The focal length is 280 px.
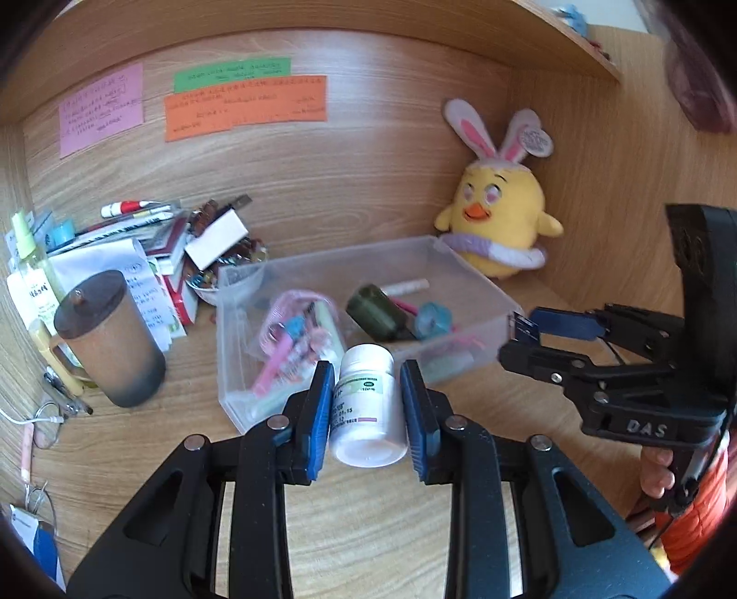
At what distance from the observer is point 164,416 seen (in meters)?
0.199

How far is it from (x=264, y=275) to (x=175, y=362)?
14.2 centimetres

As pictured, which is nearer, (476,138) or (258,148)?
(258,148)

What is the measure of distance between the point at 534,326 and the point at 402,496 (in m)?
0.154

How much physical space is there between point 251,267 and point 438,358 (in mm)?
201

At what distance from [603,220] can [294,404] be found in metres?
0.422

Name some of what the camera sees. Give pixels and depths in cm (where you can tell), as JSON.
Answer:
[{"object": "tabletop", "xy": [194, 382], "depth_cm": 23.6}, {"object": "clear bin", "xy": [478, 285]}]

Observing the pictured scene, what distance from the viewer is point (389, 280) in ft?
1.174

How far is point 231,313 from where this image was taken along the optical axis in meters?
0.258

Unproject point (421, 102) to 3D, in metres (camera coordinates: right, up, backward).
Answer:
(0.077, 0.282, -0.334)

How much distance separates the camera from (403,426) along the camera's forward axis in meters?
0.095

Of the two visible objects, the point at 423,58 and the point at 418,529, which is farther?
the point at 423,58

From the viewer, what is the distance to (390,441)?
0.286ft

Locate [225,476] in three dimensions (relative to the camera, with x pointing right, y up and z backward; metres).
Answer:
(-0.042, -0.051, -0.062)

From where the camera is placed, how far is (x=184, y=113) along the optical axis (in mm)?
230

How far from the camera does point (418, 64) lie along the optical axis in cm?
29.5

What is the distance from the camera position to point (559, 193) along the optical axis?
33.7 cm

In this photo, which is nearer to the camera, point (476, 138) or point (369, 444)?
point (369, 444)
